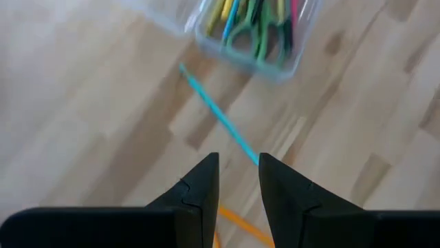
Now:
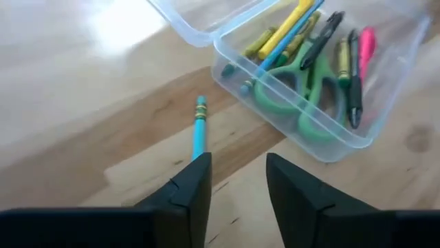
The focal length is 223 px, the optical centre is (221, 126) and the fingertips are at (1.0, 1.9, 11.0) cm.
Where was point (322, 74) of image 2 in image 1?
[267, 21]
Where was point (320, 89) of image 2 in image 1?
[267, 34]
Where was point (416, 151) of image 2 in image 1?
[332, 54]
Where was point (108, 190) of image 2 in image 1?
[173, 142]
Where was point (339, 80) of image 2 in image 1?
[278, 23]
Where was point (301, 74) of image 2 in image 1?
[253, 27]
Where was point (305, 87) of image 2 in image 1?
[257, 35]
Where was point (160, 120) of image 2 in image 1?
[181, 88]
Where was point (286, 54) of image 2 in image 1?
[240, 10]
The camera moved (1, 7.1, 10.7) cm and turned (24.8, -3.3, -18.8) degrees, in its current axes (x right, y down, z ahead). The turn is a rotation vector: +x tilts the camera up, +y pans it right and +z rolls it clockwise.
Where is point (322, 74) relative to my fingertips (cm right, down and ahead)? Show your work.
In image 1: (267, 21)
Lens distortion: small
Corrected for the turn = (267, 21) rotated by (-24.8, 3.3, 18.8) degrees = (290, 143)
Disparity in y = 143 - 74 = 69 px
Pixels from centre = 143 - 126 = 17 px
Depth = (focal length * move down - pixels from centre * move ahead) / disparity = (223 * 7.1 - 17 * 10.7) / 69 = (1583.3 - 181.9) / 69 = 1401.4 / 69 = 20.3 cm
Right of the camera = (x - centre x) * depth / focal length = (322 - 221) * 20.3 / 223 = 9.2 cm
Down from the camera = (y - centre y) * depth / focal length = (74 - 126) * 20.3 / 223 = -4.7 cm
From the fingertips = (right, down, depth) - fingertips = (9.2, -4.7, 20.3) - (1.0, 1.9, 11.0) = (8.2, -6.6, 9.3) cm
Between the fingers? no
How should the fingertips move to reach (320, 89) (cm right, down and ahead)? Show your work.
In image 1: (267, 34)
Lens distortion: small
Corrected for the turn = (267, 34) rotated by (-24.8, 3.3, 18.8) degrees = (288, 154)
Disparity in y = 154 - 89 = 65 px
Pixels from centre = 154 - 126 = 28 px
Depth = (focal length * move down - pixels from centre * move ahead) / disparity = (223 * 7.1 - 28 * 10.7) / 65 = (1583.3 - 299.6) / 65 = 1283.7 / 65 = 19.7 cm
Right of the camera = (x - centre x) * depth / focal length = (320 - 221) * 19.7 / 223 = 8.7 cm
Down from the camera = (y - centre y) * depth / focal length = (89 - 126) * 19.7 / 223 = -3.3 cm
From the fingertips = (right, down, depth) - fingertips = (8.7, -3.3, 19.7) - (1.0, 1.9, 11.0) = (7.7, -5.2, 8.7) cm
Between the fingers? no
